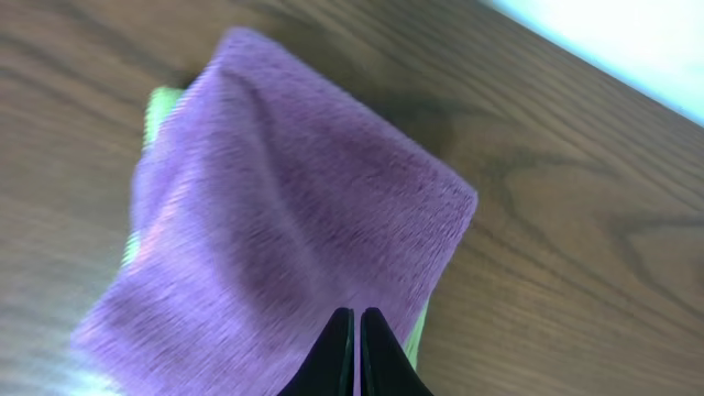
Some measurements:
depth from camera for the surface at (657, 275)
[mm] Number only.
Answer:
268
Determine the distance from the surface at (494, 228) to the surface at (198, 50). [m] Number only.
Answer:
0.209
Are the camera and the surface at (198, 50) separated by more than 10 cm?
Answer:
Yes
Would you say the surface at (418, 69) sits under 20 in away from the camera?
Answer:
Yes
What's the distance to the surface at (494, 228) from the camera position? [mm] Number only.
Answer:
236
